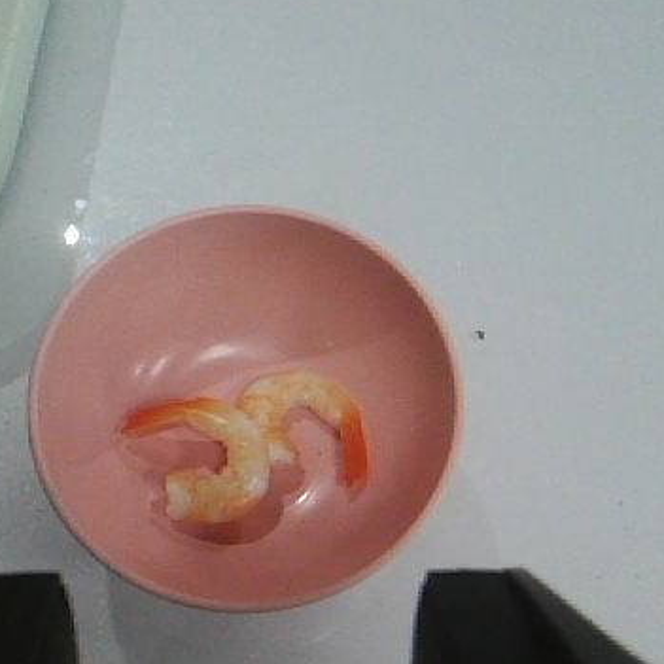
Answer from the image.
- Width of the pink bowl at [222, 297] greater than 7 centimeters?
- Yes.
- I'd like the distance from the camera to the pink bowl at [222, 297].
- Roughly 0.341 meters.
